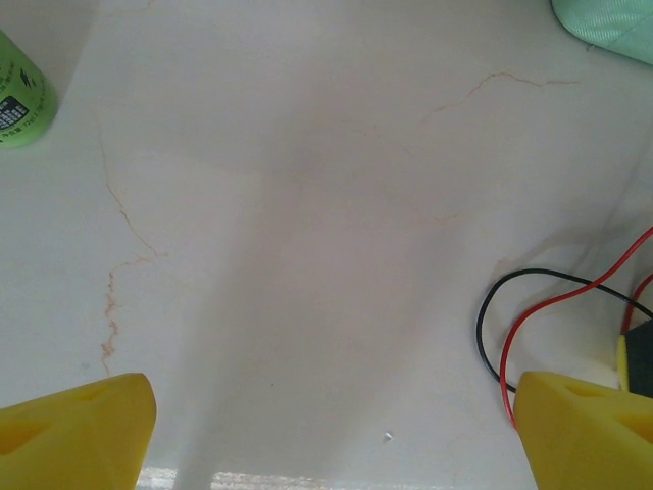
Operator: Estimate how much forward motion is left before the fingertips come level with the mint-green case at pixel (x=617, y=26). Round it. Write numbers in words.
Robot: twenty-four centimetres
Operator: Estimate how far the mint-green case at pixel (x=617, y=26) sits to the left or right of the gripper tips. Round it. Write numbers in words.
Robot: right by nineteen centimetres
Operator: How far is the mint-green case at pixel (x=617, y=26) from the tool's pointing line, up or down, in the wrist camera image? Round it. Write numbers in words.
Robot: up by nine centimetres
